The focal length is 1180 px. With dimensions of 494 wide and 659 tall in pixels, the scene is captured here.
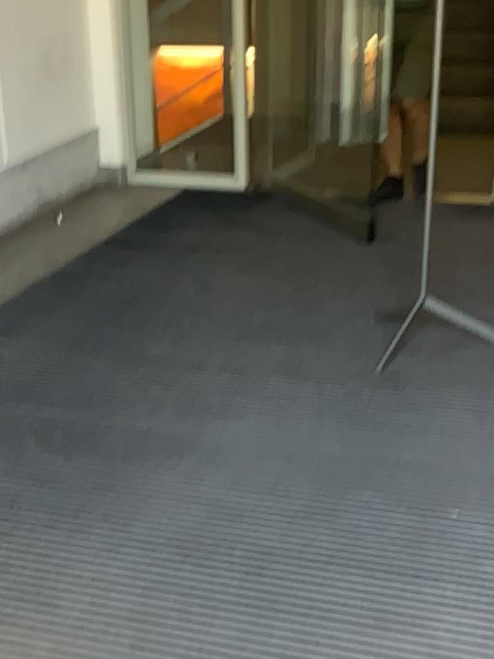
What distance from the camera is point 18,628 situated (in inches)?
96.7

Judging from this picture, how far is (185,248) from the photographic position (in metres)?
5.02

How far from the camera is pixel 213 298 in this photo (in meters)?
4.43

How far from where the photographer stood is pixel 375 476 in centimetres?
309

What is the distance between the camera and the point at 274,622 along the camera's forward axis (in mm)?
2479

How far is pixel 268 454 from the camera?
10.6 feet

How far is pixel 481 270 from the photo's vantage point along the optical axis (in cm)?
467

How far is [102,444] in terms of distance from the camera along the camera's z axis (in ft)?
10.8

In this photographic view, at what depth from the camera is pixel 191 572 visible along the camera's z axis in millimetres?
2669
